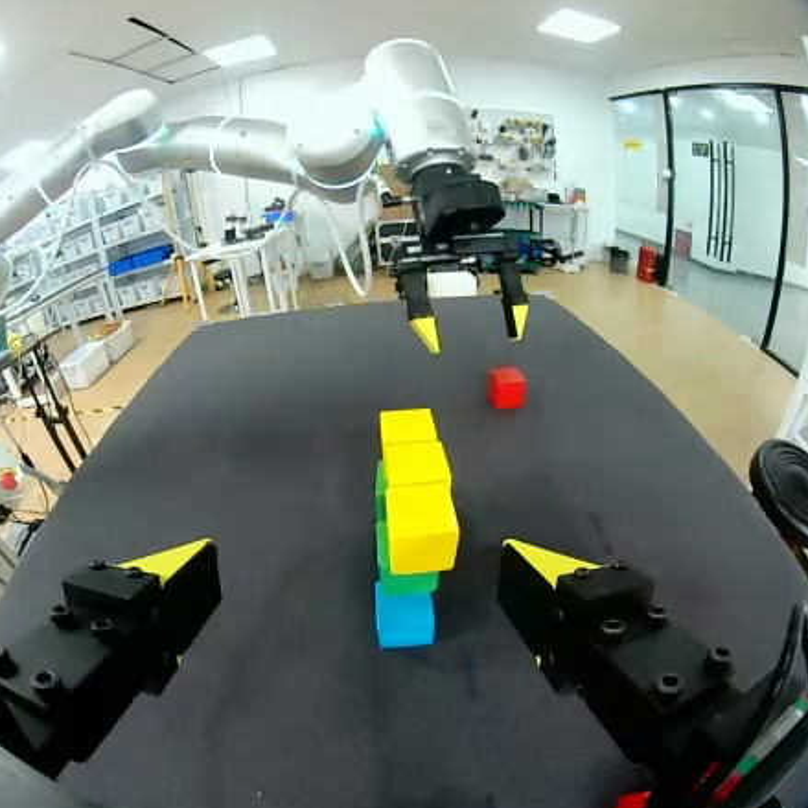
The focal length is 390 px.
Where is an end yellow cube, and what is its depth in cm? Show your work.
Location: (411, 424)
Opposite edges: (381, 431), (434, 421)
Size in the image = sqrt((434 - 381)**2 + (431 - 421)**2) = 54 px
Real size ~ 3.1 cm
Depth = focal length * real size / size in the image = 390 * 3.1 / 54 = 22.4 cm
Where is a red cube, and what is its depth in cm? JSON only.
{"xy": [505, 381], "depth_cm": 36.8}
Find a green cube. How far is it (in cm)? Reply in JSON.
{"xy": [400, 584], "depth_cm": 18.6}
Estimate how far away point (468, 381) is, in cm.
42.9
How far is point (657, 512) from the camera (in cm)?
23.9
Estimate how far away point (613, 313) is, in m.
2.59
